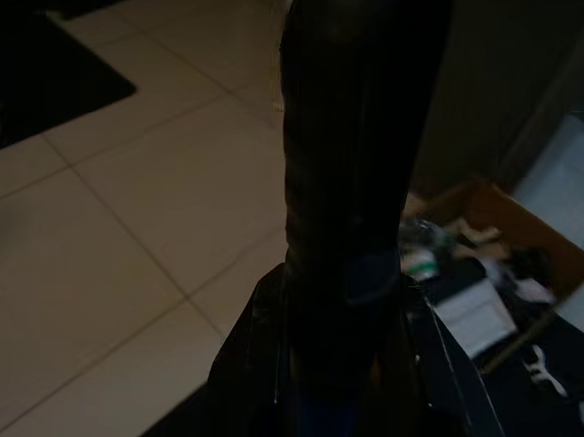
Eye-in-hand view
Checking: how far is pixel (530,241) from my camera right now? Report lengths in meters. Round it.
0.85 meters

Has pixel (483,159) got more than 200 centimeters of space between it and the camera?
No

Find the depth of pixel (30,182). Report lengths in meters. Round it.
1.04 meters

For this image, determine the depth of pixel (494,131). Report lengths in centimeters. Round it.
82 centimeters

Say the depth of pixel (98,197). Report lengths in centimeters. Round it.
103 centimeters

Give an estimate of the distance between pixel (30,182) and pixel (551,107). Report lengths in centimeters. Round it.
118 centimeters

